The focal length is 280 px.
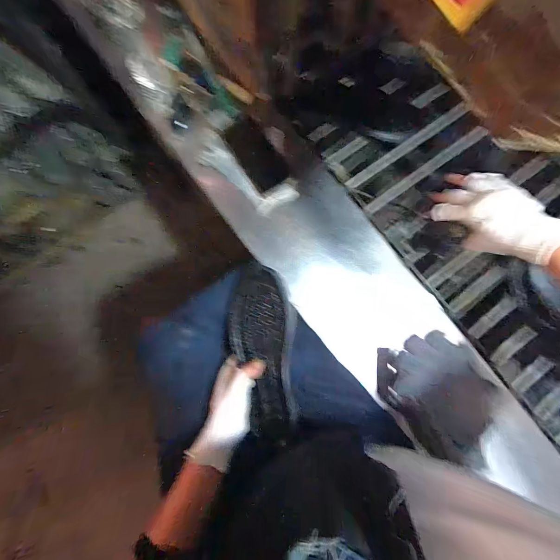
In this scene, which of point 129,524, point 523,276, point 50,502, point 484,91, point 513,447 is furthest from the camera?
point 523,276

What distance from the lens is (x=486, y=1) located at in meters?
0.179

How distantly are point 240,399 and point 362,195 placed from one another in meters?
0.454

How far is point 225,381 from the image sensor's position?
44.6 cm

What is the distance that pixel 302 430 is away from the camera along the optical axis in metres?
0.426

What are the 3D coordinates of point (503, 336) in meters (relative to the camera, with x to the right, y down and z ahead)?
(0.456, 0.115, 0.564)

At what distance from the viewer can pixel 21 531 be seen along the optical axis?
0.261 meters

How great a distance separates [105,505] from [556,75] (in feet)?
1.901

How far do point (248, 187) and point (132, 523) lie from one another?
530mm

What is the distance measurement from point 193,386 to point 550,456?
64.3 cm

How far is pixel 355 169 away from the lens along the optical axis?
58.8 cm

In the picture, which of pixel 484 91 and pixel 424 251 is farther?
pixel 424 251

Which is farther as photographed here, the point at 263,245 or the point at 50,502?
the point at 263,245

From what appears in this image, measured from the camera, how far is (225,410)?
1.383ft

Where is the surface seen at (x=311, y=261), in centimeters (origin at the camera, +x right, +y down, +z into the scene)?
(6.5, -3.7, 56.4)

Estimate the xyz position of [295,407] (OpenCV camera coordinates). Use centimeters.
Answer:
(2.5, 20.2, 43.7)

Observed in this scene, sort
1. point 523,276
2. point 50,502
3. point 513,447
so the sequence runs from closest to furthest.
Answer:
point 50,502, point 513,447, point 523,276

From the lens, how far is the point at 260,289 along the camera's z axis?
46.7cm

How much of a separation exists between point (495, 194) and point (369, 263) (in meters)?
0.225

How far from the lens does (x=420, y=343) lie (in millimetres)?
512

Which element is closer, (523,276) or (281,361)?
(281,361)

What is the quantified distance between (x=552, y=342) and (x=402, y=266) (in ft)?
1.118

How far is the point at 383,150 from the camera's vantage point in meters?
0.593
